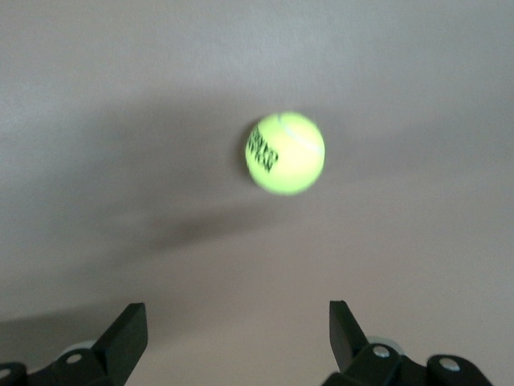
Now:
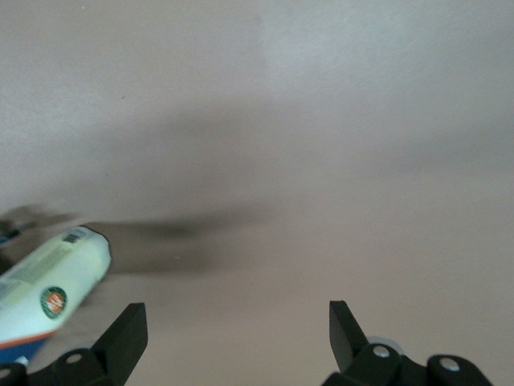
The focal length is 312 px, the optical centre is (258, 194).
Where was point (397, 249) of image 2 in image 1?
[289, 324]
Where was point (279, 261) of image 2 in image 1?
[163, 344]
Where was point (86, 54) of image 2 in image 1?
out of view
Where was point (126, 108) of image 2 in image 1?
out of view
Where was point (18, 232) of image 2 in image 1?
out of view
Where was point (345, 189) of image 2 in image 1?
[225, 269]
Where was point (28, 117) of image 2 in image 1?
out of view
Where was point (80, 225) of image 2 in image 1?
out of view
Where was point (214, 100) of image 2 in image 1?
[61, 184]
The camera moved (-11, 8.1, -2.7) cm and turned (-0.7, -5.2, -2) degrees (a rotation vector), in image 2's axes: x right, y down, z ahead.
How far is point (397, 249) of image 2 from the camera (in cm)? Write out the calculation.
Match in image 1: (289, 324)
Lens distortion: small
Corrected for the turn = (289, 324) rotated by (0.7, 5.2, 2) degrees = (313, 323)
Shift in x = 313 - 397 = -84 px
Pixels from centre = 313 - 258 = 55 px
Depth = (focal length * move right - pixels from centre * move ahead) / shift = (312 * (-11) - 55 * (-2.7)) / (-84) = (-3432 - (-148.5)) / (-84) = -3283.5 / (-84) = 39.1 cm
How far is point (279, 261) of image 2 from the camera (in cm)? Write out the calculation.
Match in image 1: (163, 344)
Lens distortion: small
Corrected for the turn = (163, 344) rotated by (0.7, 5.2, 2) degrees = (189, 333)
Shift in x = 189 - 279 = -90 px
Pixels from centre = 189 - 258 = -69 px
Depth = (focal length * move right - pixels from centre * move ahead) / shift = (312 * (-11) - (-69) * (-2.7)) / (-90) = (-3432 - 186.3) / (-90) = -3618.3 / (-90) = 40.2 cm
